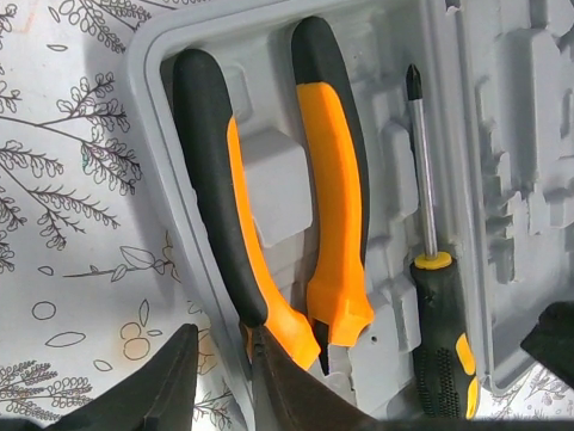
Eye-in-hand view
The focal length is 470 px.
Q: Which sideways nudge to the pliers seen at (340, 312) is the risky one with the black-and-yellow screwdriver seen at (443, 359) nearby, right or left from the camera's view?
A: right
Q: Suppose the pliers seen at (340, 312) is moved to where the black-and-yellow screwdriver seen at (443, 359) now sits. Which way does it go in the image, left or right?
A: right
